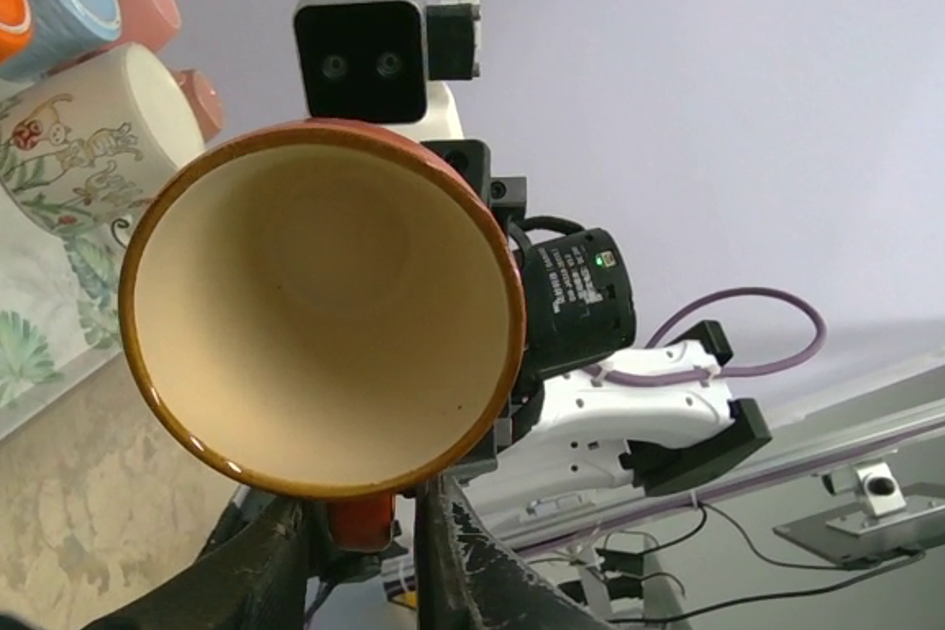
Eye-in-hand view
1. With left and right reversed by mistake, which of the white floral mug @ [92, 138] or the orange mug @ [324, 297] would be picked as 'the one on the right'?
the white floral mug
2. Would it be wrong to say the orange mug @ [324, 297] is in the left half of the picture?
no
3. To touch the orange mug @ [324, 297], would the camera have to travel farther than the white floral mug @ [92, 138] is from it?
no
4. First claim: the orange mug @ [324, 297] is closer to the camera than the white floral mug @ [92, 138]. Second claim: the white floral mug @ [92, 138] is closer to the camera than the orange mug @ [324, 297]. Which should be rejected, the second claim or the first claim?
the second claim
